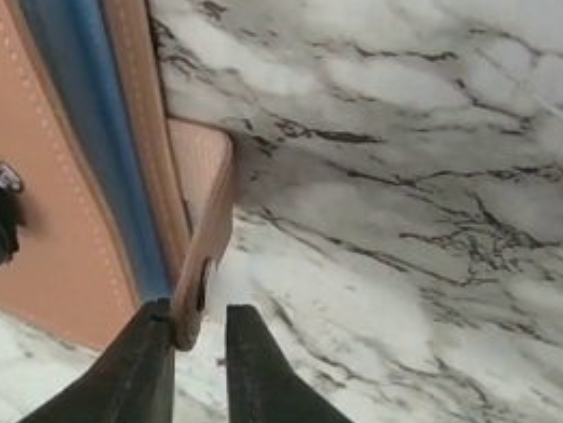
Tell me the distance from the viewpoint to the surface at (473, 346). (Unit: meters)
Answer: 0.173 m
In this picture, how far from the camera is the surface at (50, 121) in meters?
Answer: 0.152 m
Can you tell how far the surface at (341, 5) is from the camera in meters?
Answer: 0.137 m
